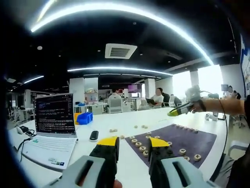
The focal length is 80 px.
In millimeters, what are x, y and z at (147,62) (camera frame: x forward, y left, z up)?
(3700, -816, 1911)

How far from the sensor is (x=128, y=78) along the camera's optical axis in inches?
237.20

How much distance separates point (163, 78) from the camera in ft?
20.214

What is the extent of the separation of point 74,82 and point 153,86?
5907 mm

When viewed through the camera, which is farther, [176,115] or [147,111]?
[147,111]

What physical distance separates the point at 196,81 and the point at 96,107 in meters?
5.516

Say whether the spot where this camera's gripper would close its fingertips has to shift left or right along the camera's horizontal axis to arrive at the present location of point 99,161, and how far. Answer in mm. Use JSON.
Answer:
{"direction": "left", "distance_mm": 24}

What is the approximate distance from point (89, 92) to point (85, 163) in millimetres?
4137

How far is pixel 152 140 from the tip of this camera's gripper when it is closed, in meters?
0.041

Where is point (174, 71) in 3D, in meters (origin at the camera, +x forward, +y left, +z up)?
(4.827, -2.967, 1.977)

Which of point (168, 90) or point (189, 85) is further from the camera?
point (168, 90)

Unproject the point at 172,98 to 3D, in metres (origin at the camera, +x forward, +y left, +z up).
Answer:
(3.748, -2.092, 0.121)

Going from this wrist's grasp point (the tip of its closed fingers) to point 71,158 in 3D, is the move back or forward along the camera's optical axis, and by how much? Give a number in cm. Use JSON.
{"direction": "forward", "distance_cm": 7.3}

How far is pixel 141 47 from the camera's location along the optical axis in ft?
8.091

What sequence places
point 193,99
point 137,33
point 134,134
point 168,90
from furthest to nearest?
point 168,90
point 137,33
point 134,134
point 193,99

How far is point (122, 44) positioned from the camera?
6.439 feet

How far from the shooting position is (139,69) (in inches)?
182.37

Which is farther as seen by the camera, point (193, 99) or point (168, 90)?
point (168, 90)

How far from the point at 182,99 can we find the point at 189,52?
276.5cm

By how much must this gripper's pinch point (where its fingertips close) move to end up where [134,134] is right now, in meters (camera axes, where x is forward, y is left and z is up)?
(0.341, -0.024, -0.147)

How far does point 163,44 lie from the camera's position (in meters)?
2.165

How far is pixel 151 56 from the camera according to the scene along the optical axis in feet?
10.375

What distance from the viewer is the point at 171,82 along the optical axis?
5.523 meters

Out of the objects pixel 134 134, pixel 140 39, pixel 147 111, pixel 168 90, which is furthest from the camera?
pixel 168 90

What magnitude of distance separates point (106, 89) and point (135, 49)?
12.527ft

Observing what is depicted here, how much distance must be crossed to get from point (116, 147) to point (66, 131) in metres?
0.423

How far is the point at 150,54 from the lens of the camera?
300.2cm
